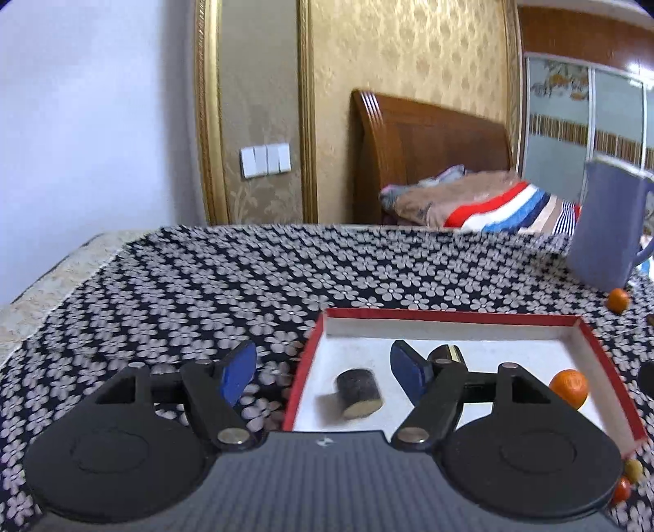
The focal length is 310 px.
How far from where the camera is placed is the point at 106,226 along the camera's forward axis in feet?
2.425

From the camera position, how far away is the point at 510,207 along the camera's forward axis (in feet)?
4.139

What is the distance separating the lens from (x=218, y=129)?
0.778 m

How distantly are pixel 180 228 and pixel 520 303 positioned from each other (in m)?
0.634

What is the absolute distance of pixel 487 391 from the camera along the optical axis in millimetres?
84

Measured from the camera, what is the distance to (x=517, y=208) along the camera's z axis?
1.299 meters

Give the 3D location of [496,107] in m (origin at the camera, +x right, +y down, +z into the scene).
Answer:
(1.442, -1.380, 1.987)

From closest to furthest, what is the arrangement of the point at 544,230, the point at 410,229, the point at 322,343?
the point at 322,343 < the point at 410,229 < the point at 544,230

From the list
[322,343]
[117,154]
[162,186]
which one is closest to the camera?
[322,343]

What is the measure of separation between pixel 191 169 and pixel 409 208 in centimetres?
75.7

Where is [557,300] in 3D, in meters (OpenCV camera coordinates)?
(0.361, 0.044, 0.372)

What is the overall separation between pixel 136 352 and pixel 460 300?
412 mm

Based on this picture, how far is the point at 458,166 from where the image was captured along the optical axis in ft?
4.996

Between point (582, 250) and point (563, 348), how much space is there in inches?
10.87

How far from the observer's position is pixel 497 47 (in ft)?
5.736

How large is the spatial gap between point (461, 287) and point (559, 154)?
11.241 ft

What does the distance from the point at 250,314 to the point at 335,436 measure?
1.046 ft

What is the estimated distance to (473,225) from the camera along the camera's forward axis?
965 millimetres

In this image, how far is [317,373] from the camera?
27.2 centimetres

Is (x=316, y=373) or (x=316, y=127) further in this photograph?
(x=316, y=127)

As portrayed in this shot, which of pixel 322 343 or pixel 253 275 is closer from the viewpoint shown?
pixel 322 343

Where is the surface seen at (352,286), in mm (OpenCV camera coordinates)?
(40, 19, 423)
